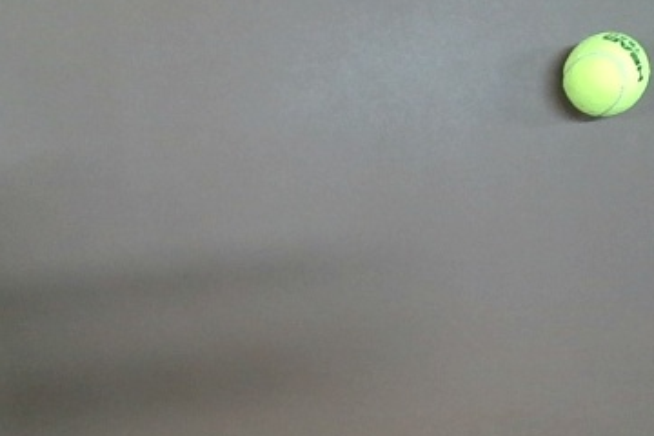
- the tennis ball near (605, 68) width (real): 6.5 cm
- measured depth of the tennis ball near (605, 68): 55.4 cm
